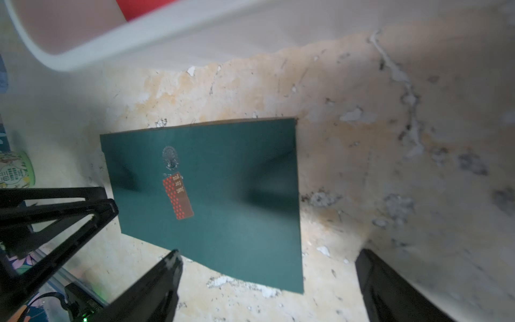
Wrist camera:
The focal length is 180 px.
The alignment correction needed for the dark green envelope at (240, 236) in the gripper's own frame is 18 mm to the left and 22 mm down.
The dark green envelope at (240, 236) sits 44 mm from the gripper's fingertips.
